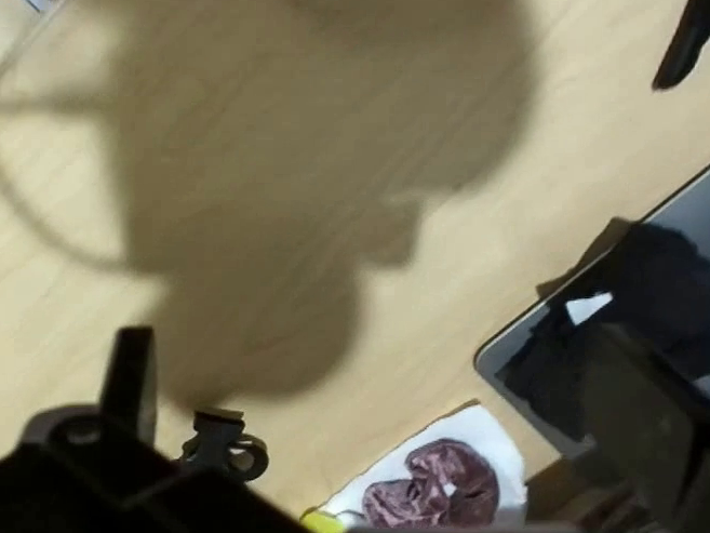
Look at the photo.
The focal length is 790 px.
Which is farther away in this picture, pixel (628,414) or pixel (574,523)?
Pixel (574,523).
Which is farther away in this picture, pixel (335,420) or pixel (70,71)?
Pixel (335,420).
Which is farther away in this picture, pixel (262,477) or pixel (70,209)?
Pixel (262,477).
From pixel (299,341), how far is pixel (70,209) in centimetres?
Approximately 17.5 centimeters.
What is the distance between the camera and pixel (299,341) in centimetres?
Approximately 52.0 centimeters.
